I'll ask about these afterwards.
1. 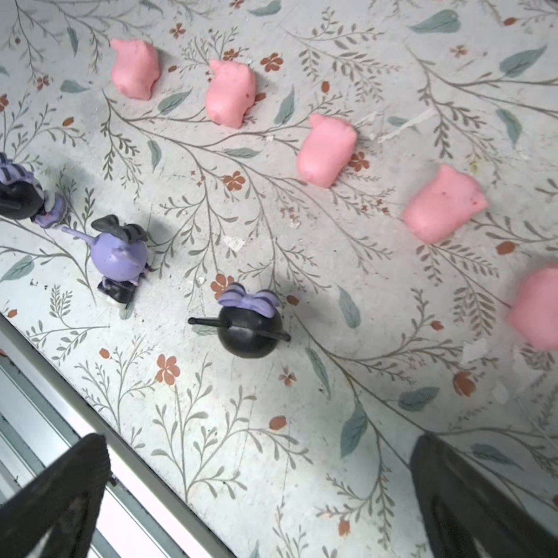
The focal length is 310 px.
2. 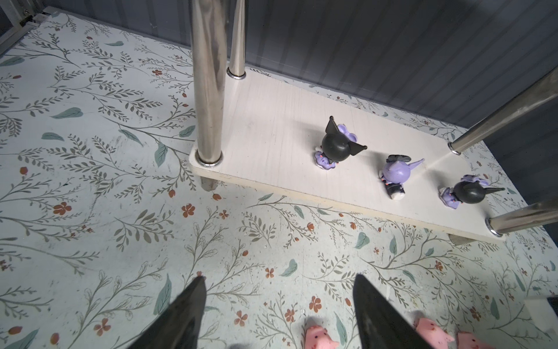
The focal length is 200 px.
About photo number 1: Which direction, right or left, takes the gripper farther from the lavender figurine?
right

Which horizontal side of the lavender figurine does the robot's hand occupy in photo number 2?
left

